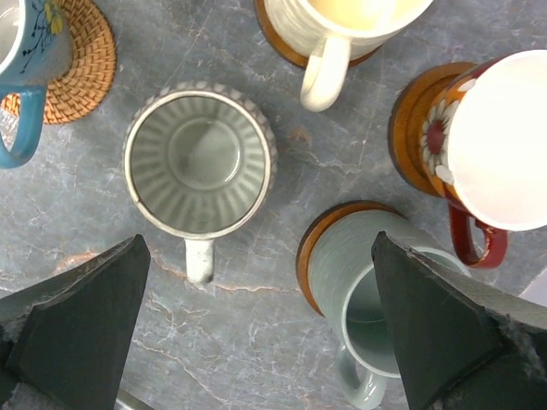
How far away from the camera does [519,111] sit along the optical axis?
0.28 m

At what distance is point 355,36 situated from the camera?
21.9 cm

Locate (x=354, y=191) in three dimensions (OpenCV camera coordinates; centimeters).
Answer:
(6.8, -1.2, 33.6)

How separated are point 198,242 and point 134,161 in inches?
2.44

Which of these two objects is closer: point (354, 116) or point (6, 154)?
point (6, 154)

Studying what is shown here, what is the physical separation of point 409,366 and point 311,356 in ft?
0.87

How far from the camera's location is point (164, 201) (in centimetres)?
26.2

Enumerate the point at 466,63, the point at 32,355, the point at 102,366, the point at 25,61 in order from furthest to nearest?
the point at 466,63, the point at 25,61, the point at 102,366, the point at 32,355

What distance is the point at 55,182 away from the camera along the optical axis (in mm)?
303

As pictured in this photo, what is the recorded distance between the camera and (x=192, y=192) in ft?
0.99

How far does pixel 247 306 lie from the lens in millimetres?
345

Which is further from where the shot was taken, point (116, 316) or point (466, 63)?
point (466, 63)

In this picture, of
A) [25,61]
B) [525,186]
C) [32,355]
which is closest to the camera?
[32,355]

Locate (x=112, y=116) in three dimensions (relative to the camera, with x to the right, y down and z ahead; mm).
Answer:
(-122, -67, 298)

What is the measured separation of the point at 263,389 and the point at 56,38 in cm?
31.9

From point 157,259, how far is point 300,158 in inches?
5.61

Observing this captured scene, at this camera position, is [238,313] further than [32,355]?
Yes

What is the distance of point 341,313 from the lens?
0.824ft

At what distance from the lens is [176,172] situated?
30.2 centimetres

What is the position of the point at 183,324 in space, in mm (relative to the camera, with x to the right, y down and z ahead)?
(-77, 102, 341)

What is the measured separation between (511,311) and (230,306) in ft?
0.93

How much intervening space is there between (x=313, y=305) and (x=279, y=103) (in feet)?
0.56

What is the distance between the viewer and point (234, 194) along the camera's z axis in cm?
30.1
